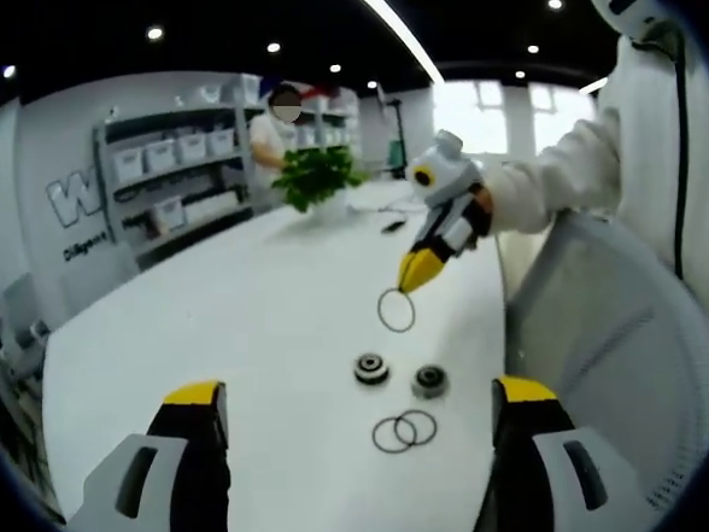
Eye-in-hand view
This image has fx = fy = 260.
Which is nearer to us in this shot, pixel x=416, y=274 or pixel x=174, y=206? -> pixel x=416, y=274
If I'm looking through this camera, how far away is pixel x=209, y=74? Use centimeters. Just the number. -> 208
How far into the scene is pixel x=350, y=110, counting from the camera? Use centimeters. Just the number. -> 408
depth of pixel x=167, y=111
Use centimeters. Just the number. -> 143
the depth at pixel x=549, y=292? Use centimeters. Just the number. -> 29
So how far away from us is pixel x=463, y=304 in this picture? Use centimeters. Just the number. -> 40
